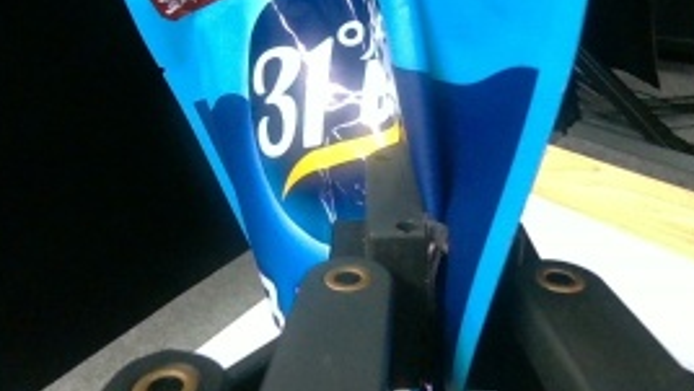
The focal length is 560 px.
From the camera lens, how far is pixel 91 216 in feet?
3.636

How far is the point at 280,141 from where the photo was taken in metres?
0.129

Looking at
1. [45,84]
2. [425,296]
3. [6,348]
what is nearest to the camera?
[425,296]

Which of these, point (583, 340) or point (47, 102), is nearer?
point (583, 340)

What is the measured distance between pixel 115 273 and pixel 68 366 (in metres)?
0.232

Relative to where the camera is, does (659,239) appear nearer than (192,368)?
No

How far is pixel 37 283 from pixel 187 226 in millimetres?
299

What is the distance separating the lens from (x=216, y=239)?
127.6 centimetres

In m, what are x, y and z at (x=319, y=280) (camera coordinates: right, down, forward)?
(-0.003, 0.011, 0.073)

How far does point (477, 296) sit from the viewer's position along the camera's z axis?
71 mm

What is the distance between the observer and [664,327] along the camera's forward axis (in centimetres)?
33.3

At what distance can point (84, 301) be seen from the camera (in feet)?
3.863

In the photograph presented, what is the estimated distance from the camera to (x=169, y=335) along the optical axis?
1.334m

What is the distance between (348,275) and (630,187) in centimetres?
44.6

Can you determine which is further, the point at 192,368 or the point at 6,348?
the point at 6,348

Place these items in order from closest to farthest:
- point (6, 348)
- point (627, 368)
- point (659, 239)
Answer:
1. point (627, 368)
2. point (659, 239)
3. point (6, 348)

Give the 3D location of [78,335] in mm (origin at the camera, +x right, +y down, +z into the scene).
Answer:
(-557, 290, 1203)

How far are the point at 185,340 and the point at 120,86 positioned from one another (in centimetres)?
59.3

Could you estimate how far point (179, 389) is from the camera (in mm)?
60

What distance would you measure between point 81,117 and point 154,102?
0.129 m

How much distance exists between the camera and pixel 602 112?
1.504m

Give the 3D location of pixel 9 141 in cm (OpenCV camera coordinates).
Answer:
(-58.0, -9.4, 97.7)

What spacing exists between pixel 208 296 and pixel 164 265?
0.644 ft
